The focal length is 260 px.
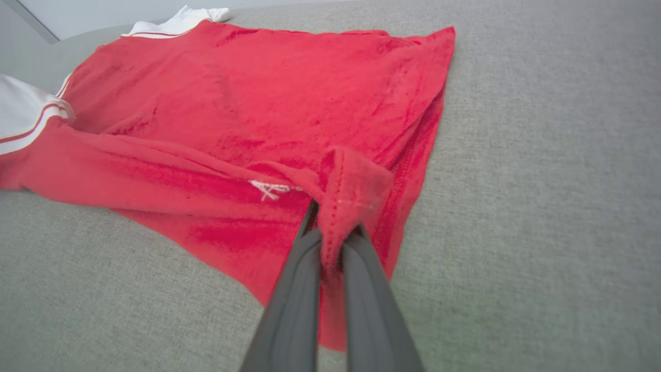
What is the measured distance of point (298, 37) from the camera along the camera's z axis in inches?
10.02

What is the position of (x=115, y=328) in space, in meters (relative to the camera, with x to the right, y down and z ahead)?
(-0.130, 0.090, 0.147)

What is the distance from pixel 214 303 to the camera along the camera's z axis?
0.463 ft

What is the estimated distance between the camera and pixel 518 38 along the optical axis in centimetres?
20.8

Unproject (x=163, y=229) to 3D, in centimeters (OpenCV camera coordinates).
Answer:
(-11.3, 3.3, 17.0)

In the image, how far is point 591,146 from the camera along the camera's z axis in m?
0.146

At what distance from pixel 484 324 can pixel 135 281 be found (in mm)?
202

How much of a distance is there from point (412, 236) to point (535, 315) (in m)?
0.064

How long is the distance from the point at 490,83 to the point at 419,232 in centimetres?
13.0

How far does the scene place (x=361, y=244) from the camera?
7.4 centimetres

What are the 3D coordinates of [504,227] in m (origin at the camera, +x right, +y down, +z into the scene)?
(0.094, 0.024, 0.132)

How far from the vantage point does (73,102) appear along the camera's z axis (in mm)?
278

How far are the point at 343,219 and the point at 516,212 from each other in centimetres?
11.4

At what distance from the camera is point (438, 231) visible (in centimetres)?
13.6

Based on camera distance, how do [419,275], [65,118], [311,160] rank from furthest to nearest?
[65,118], [311,160], [419,275]

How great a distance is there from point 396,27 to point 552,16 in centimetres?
14.3

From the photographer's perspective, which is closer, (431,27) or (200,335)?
(200,335)

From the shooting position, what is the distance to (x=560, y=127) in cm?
15.6

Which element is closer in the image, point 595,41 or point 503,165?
point 503,165

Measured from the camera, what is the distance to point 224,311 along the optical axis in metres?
0.138

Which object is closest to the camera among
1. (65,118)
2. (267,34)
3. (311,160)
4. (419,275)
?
(419,275)

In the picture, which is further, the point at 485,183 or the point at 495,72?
the point at 495,72

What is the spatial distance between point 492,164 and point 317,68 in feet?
0.519
